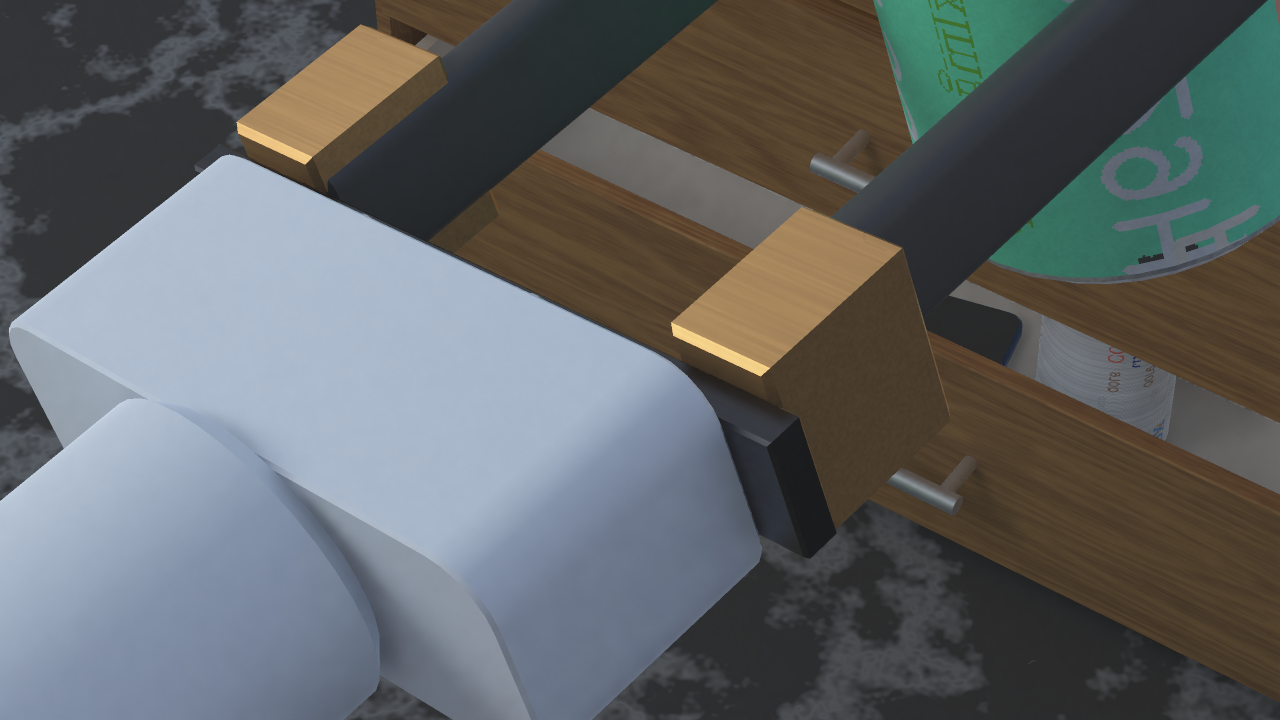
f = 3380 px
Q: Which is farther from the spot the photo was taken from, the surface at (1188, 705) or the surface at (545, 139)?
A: the surface at (1188, 705)
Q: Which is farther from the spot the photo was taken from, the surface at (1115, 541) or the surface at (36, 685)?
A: the surface at (1115, 541)
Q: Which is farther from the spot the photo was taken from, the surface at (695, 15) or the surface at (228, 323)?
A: the surface at (695, 15)
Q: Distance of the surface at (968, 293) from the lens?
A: 76 inches
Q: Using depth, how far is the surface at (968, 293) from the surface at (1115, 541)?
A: 10 inches
